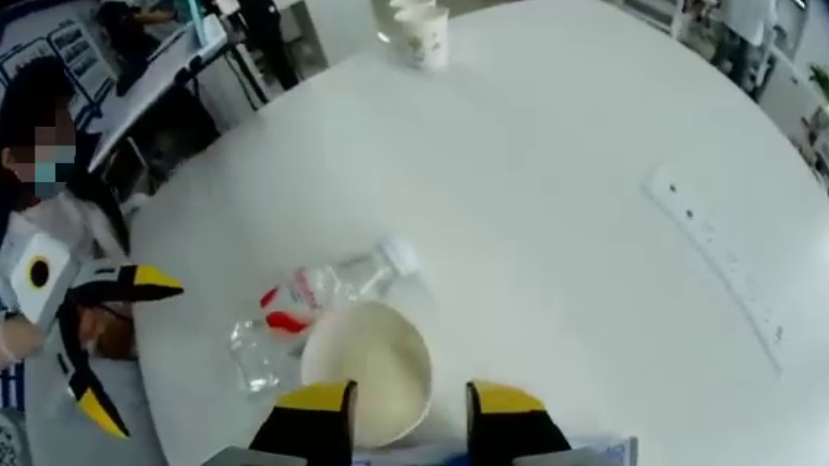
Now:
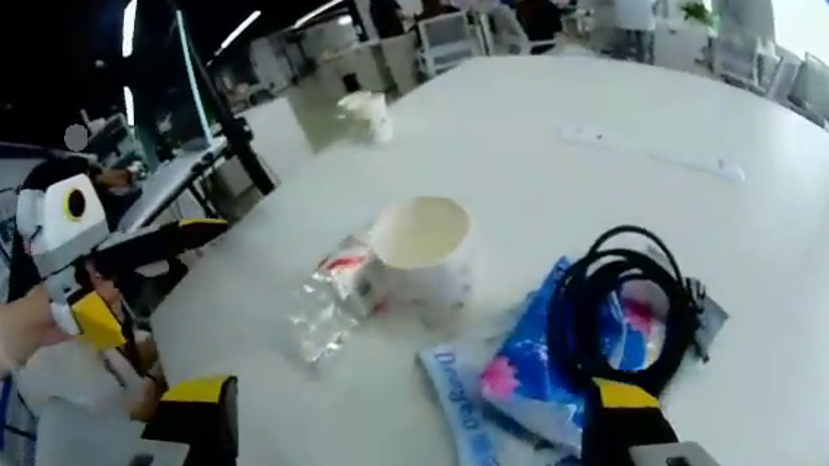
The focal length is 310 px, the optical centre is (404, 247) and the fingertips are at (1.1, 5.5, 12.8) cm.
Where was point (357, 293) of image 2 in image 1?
[294, 357]
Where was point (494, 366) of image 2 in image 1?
out of view
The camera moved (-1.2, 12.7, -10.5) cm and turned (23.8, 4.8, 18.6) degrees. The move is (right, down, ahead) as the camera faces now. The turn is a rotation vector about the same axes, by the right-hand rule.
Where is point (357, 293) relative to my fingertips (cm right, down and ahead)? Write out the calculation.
Same point in image 1: (294, 357)
Lens distortion: small
With the camera's turn undone = (294, 357) rotated by (-23.8, -4.8, -18.6) degrees = (304, 598)
Disparity in y = 598 - 293 = 305 px
Pixels from centre = 598 - 247 = 351 px
Depth = (focal length * move down - pixels from centre * move ahead) / disparity = (310 * 12.7 - 351 * (-10.5)) / 305 = (3937 - (-3685.5)) / 305 = 7622.5 / 305 = 25.0 cm
Right of the camera = (x - centre x) * depth / focal length = (357 - 404) * 25.0 / 310 = -3.8 cm
Down from the camera = (y - centre y) * depth / focal length = (293 - 247) * 25.0 / 310 = 3.7 cm
Offset = (right, down, depth) - fingertips = (-3.8, 3.7, 25.0) - (1.1, 5.5, 12.8) = (-4.9, -1.8, 12.2) cm
If I closed now, would that point be between the fingertips? no
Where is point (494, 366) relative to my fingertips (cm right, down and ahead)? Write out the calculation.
Same point in image 1: out of view, so can't triangulate
Depth ≈ 18.0 cm
Right of the camera ≈ 5.7 cm
Down from the camera ≈ 7.5 cm
Offset = (right, down, depth) - fingertips = (5.7, 7.5, 18.0) - (1.1, 5.5, 12.8) = (4.6, 2.0, 5.2) cm
If I closed now, would that point be between the fingertips? no
